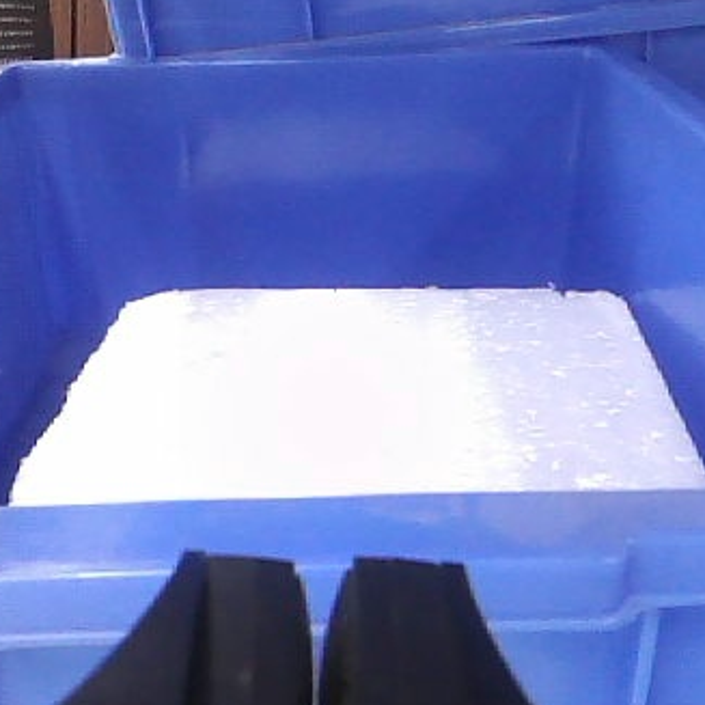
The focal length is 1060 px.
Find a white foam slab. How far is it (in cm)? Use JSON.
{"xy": [356, 389], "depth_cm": 42.9}
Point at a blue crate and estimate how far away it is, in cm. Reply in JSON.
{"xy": [313, 186], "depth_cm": 62.0}
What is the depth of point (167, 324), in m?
0.513
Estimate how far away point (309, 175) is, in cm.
61.8
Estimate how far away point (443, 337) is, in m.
0.471
